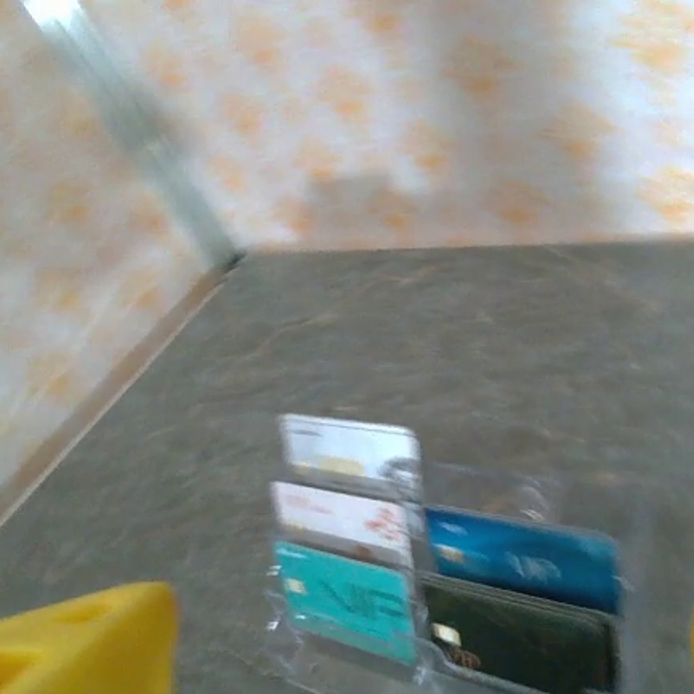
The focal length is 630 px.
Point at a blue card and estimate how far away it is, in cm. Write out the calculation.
Position in the image: (524, 553)
Edge pixels: (428, 534), (620, 578)
Apparent size = sqrt((620 - 428)^2 + (578 - 534)^2) = 197 px
Real size: about 8.9 cm
Depth = focal length * real size / apparent size = 630 * 8.9 / 197 = 28.5 cm
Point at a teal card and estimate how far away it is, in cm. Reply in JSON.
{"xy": [348, 598], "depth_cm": 32.5}
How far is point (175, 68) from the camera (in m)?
0.65
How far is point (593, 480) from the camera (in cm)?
38.8
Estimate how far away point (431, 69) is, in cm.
52.0
